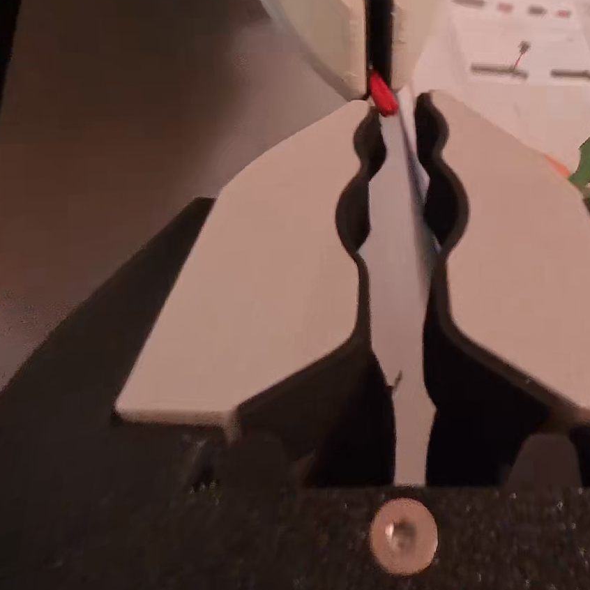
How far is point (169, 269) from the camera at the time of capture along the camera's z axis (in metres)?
0.088

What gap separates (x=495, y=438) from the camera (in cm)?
7.5

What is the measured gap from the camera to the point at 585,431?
0.206 ft

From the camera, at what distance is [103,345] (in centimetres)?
8.0

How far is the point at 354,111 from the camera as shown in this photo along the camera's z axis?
0.111m

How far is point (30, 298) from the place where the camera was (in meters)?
0.202

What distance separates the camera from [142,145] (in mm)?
219

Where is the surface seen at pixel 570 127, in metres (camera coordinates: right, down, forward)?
(0.146, -0.088, 0.264)

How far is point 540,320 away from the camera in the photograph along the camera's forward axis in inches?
2.84

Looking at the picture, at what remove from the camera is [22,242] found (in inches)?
8.06
